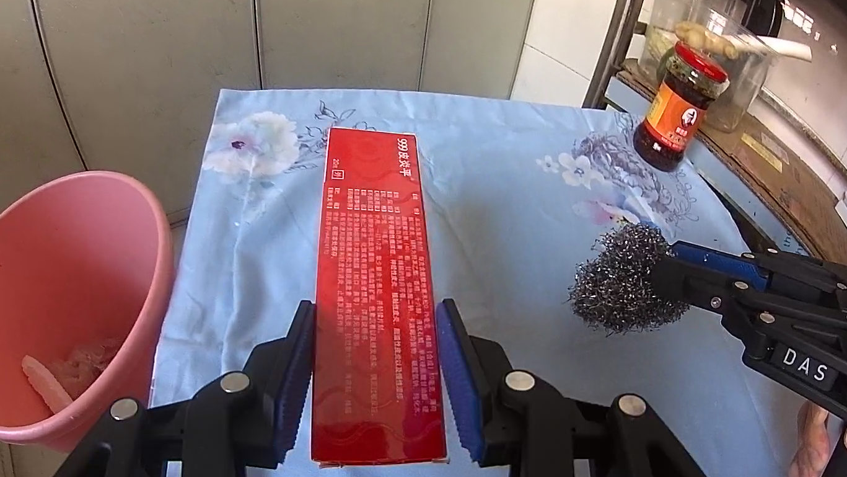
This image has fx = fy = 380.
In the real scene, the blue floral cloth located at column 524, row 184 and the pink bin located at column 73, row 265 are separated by 41.8 centimeters, point to point.
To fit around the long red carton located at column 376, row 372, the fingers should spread 3.9 centimeters.
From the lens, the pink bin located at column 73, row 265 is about 27.8 centimeters away.
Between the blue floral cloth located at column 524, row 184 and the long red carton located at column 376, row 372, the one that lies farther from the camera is the blue floral cloth.
